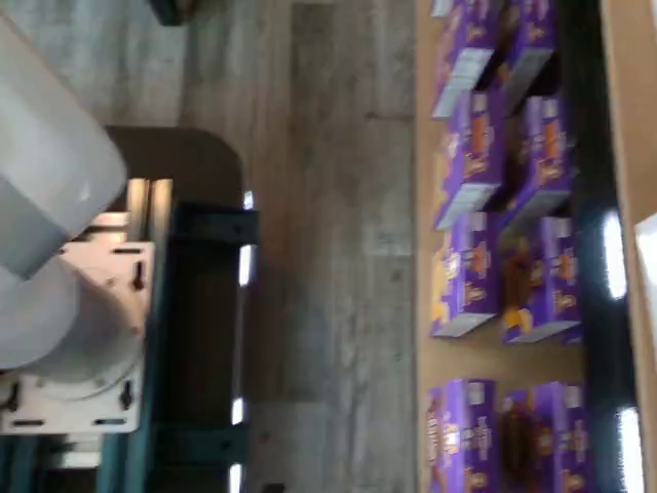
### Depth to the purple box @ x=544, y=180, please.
33.5 inches.

